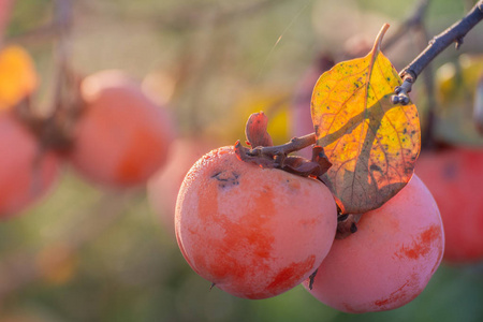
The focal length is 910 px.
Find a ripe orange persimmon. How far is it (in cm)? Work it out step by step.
Location: (252, 224)
Endpoints: (177, 201), (327, 250)
Apparent size = √((327 - 177)² + (250 - 201)²) = 158 px
Physical size ≈ 6.4 cm
Distance from the camera = focal length × physical size / apparent size = 910 × 6.4 / 158 = 36.9 cm
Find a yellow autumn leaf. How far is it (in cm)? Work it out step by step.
Location: (365, 131)
Endpoints: (371, 208), (382, 28)
Apparent size = √((382 - 371)² + (208 - 28)²) = 180 px
Physical size ≈ 7.4 cm
Distance from the camera = focal length × physical size / apparent size = 910 × 7.4 / 180 = 37.4 cm
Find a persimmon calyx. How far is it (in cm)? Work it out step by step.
Location: (280, 151)
Endpoints: (237, 141), (328, 167)
Apparent size = √((328 - 237)² + (167 - 141)²) = 95 px
Physical size ≈ 4.0 cm
Distance from the camera = focal length × physical size / apparent size = 910 × 4.0 / 95 = 38.3 cm
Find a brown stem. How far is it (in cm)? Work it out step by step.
Location: (286, 146)
Endpoints: (248, 154), (316, 140)
Apparent size = √((316 - 248)² + (154 - 140)²) = 69 px
Physical size ≈ 2.8 cm
Distance from the camera = focal length × physical size / apparent size = 910 × 2.8 / 69 = 36.9 cm
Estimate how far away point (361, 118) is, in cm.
37.4
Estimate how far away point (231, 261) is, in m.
0.372
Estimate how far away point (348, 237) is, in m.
0.395
